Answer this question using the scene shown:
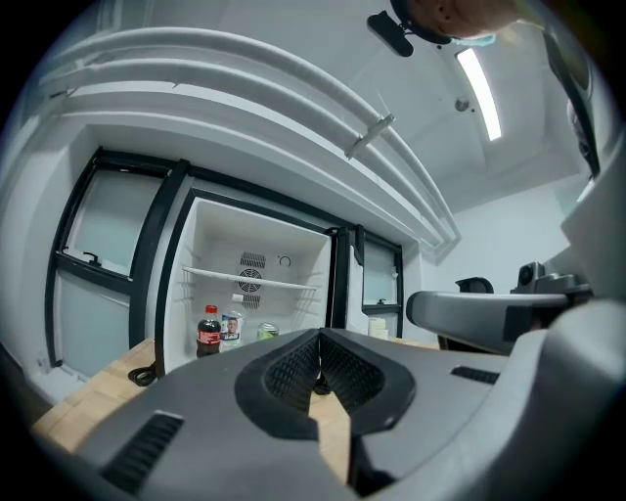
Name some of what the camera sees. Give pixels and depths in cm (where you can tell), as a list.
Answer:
- water bottle (232, 327)
- can (267, 331): 37.7 cm
- cola bottle (207, 331): 28.7 cm

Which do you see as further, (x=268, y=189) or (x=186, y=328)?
(x=268, y=189)

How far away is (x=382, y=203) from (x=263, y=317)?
1.479m

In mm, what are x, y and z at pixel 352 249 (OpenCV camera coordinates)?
(115, -8, 441)

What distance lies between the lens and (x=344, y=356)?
0.078 metres

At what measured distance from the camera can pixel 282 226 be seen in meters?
0.381

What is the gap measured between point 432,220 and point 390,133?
139.2 cm

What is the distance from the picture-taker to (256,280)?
1.130 feet

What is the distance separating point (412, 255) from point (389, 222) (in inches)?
27.65

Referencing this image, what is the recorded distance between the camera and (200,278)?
1.271ft

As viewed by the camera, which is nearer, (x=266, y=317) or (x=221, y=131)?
(x=266, y=317)

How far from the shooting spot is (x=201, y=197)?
0.274 metres

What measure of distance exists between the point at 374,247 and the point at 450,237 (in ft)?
4.985

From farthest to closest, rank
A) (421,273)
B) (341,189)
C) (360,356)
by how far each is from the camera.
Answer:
1. (421,273)
2. (341,189)
3. (360,356)

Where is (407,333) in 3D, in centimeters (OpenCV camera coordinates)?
(119.2, 105.4, 157.7)

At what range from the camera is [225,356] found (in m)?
0.064

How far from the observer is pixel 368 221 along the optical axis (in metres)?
1.451

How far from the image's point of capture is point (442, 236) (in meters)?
1.924
